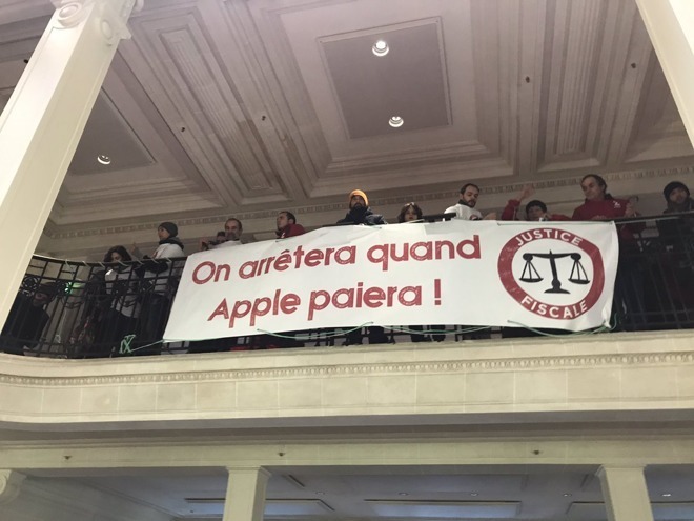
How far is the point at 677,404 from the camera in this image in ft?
13.0

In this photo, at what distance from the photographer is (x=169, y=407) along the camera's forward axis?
490cm

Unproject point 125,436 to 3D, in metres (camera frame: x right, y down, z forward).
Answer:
(-2.26, 1.79, 5.72)

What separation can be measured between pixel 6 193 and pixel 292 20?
3.97 meters

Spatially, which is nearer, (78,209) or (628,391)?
(628,391)

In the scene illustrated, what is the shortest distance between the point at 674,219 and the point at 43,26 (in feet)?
22.2

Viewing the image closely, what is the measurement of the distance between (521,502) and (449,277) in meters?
4.27

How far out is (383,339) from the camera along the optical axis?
5.04 m

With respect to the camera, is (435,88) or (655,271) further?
(435,88)

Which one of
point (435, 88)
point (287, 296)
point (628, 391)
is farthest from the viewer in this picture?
point (435, 88)

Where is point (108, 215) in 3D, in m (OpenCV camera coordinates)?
(-3.90, -0.74, 9.17)

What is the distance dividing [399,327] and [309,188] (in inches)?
168

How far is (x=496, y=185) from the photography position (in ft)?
26.3

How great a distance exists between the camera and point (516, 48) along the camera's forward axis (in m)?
6.14

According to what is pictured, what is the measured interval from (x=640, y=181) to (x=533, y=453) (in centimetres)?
445

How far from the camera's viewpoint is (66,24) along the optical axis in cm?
396

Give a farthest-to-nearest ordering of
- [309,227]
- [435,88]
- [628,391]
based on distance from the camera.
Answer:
[309,227] → [435,88] → [628,391]

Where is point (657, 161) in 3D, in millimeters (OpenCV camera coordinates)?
(4070, -1295, 7344)

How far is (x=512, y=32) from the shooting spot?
599cm

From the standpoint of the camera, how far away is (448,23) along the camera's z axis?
19.9ft

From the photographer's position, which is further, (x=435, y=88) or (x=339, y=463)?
(x=435, y=88)

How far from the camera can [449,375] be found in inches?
174

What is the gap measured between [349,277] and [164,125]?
4116mm
